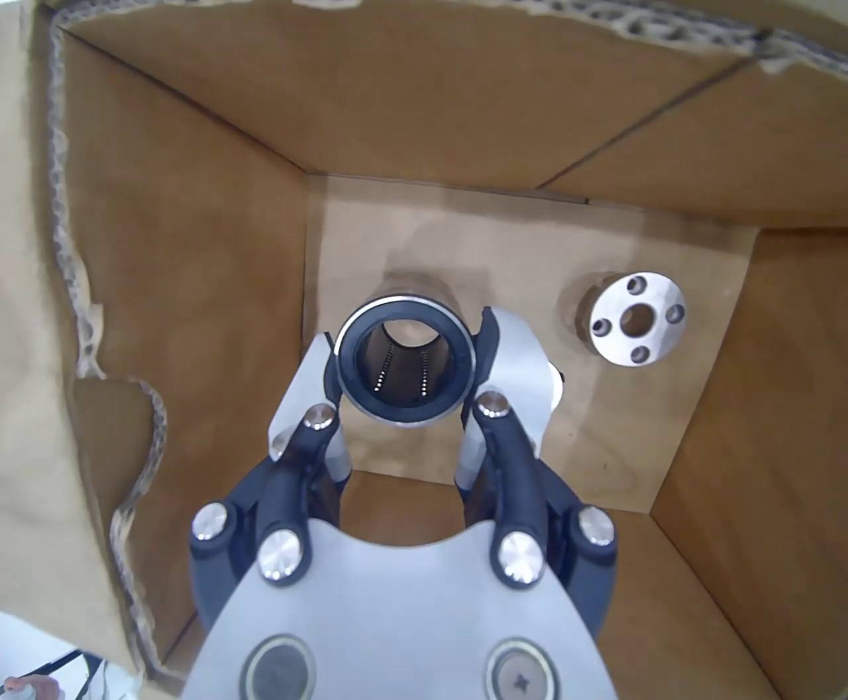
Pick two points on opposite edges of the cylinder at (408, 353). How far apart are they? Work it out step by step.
Physical size ≈ 4.6 cm
Endpoints: (360, 306), (460, 404)
Size in pixels = √((460 - 360)² + (404 - 306)²) = 140 px
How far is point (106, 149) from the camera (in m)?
0.07
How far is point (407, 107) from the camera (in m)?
0.10
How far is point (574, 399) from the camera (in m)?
0.22
